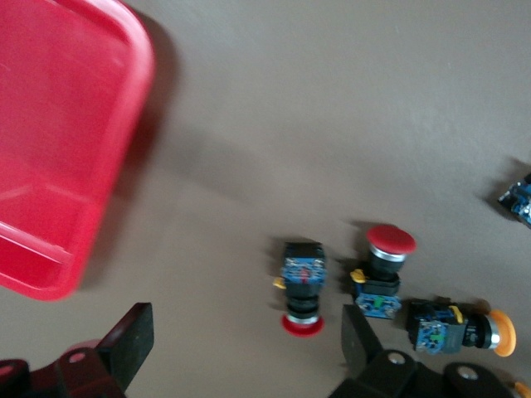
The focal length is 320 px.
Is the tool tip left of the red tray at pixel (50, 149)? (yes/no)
no
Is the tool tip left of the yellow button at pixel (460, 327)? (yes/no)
yes
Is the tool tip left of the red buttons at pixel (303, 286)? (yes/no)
yes
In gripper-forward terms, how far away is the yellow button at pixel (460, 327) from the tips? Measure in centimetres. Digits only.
10.9
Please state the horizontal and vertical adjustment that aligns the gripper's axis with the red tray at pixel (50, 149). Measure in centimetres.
left 17.5, up 9.7
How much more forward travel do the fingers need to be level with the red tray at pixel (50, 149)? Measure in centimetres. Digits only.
11.5
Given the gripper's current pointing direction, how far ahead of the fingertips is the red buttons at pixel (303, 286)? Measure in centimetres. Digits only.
10.5
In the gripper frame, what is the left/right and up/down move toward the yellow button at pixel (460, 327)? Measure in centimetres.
right 17.7, down 5.6
